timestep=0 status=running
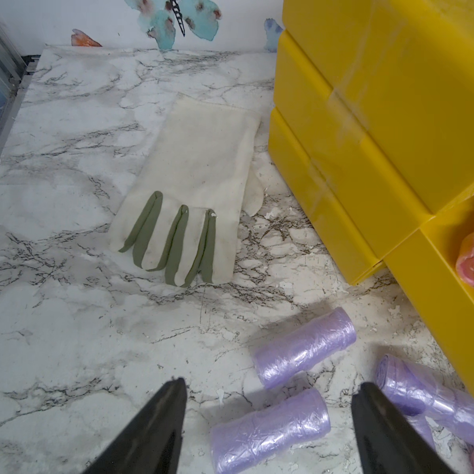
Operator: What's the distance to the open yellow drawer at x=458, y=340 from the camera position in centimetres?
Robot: Around 19.6cm
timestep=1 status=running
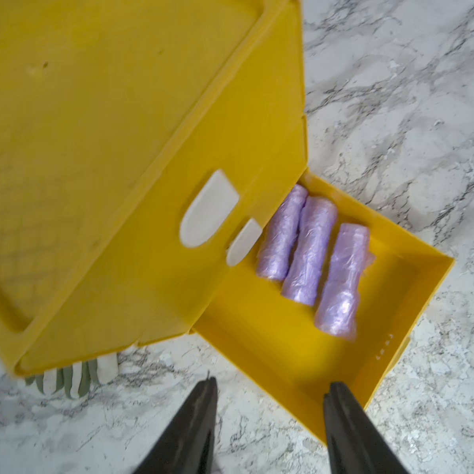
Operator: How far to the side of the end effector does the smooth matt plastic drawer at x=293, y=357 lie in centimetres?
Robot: Right 2.9cm
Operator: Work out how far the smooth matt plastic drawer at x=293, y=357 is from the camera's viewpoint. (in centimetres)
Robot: Around 28.7cm
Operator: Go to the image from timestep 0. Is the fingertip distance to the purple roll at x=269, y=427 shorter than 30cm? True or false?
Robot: True
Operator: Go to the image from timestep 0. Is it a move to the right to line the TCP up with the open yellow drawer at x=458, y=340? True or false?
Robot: True
